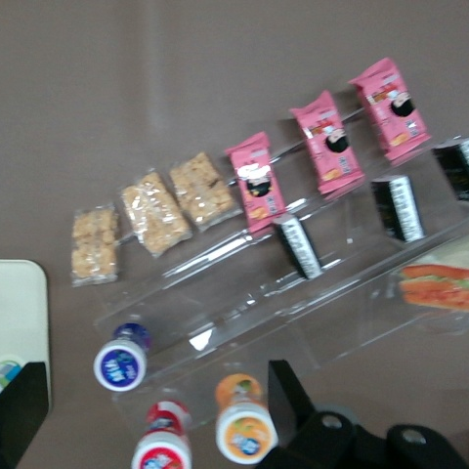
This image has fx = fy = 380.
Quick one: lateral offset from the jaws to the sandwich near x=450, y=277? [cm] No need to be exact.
right: 26 cm
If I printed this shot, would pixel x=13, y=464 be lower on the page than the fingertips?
yes
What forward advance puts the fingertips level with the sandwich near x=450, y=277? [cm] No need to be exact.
21 cm
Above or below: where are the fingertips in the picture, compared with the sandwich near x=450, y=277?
below
